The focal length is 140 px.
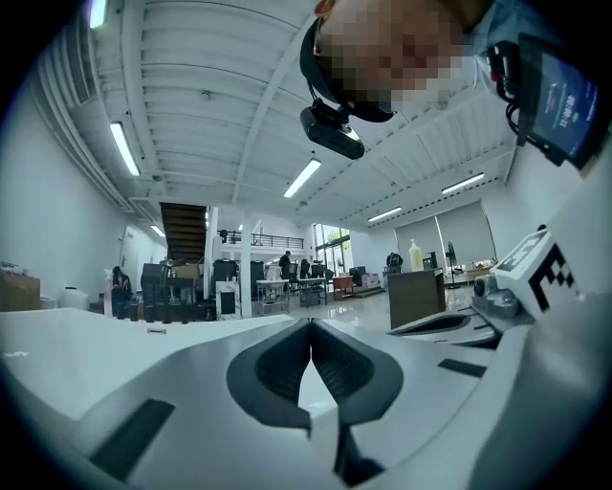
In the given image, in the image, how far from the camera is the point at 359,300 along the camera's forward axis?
13.698 ft

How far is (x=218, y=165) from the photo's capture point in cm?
223.2

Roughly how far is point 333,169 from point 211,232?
11.060 feet

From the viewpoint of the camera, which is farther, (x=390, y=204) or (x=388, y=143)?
(x=390, y=204)

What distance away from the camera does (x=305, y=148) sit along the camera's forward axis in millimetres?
2149

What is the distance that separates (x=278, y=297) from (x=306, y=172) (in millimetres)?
3029

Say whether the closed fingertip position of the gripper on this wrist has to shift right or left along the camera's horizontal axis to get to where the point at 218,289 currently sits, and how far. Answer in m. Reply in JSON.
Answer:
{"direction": "left", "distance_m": 1.660}

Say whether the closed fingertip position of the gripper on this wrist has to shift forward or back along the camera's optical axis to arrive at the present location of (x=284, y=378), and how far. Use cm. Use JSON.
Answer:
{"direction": "back", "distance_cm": 3.4}

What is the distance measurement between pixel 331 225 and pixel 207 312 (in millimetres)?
4284

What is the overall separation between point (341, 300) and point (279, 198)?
354.6cm

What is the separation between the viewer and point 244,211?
135.01 inches

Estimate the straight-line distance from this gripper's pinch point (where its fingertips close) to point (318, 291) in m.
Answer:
4.209

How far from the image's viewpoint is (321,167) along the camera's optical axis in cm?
260.7

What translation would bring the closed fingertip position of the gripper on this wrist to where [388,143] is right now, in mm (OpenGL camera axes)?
(1296, 1718, -1763)

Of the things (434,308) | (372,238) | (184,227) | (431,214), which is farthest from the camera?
(372,238)

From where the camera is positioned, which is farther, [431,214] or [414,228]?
[414,228]

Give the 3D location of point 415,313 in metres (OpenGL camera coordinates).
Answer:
(0.975, -0.617, -1.065)

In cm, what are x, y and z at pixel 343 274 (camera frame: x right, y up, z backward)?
(134.4, -108.2, -531.5)

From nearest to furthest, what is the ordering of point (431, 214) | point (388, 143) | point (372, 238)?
point (388, 143)
point (431, 214)
point (372, 238)

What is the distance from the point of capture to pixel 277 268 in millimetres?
3693

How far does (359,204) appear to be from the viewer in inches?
162.80

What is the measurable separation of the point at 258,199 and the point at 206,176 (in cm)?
151.3

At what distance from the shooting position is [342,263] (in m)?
5.430

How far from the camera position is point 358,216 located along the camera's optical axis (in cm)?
485.6

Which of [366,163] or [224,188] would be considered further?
[224,188]

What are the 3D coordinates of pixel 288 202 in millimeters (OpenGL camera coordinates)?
(-549, 1195, -3872)

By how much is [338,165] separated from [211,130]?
88.83 inches
